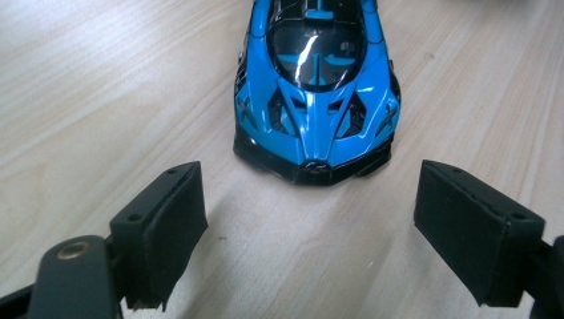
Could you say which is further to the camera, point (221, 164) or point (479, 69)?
point (479, 69)

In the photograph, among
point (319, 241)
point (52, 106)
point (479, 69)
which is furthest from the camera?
point (479, 69)

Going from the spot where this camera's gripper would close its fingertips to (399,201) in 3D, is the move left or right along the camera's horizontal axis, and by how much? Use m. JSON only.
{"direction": "right", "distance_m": 0.039}

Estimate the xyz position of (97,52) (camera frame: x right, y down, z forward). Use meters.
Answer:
(-0.101, -0.059, 0.157)

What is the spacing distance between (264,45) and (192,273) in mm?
98

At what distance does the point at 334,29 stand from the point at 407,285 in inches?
4.28

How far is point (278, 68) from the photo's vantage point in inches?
4.86

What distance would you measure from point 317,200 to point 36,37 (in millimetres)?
179

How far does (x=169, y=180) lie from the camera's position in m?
0.080

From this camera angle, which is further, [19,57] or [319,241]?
[19,57]

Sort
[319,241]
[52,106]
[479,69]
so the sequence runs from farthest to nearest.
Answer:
[479,69]
[52,106]
[319,241]

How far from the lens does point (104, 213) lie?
0.373 feet

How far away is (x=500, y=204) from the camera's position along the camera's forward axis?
2.59 inches

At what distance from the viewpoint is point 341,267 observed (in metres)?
0.107

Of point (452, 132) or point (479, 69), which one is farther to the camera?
point (479, 69)

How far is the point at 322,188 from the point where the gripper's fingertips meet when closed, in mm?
12

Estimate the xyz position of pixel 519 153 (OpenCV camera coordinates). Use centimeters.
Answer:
(11.1, -0.3, 13.4)

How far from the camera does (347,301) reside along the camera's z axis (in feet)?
0.333

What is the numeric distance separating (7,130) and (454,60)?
229 millimetres

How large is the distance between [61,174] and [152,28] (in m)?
0.096

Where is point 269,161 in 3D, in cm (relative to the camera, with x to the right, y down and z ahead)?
(-0.5, 0.1, 11.7)

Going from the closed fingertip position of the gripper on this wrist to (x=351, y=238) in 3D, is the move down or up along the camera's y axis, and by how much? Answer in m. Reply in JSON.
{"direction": "down", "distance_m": 0.023}

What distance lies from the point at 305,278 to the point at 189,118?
8.8cm

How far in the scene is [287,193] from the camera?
0.120m

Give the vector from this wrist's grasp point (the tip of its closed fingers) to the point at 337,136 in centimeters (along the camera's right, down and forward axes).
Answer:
(1.2, -1.7, 0.1)

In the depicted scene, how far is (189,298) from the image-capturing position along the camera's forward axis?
0.329 feet

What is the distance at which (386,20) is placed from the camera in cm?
17.7
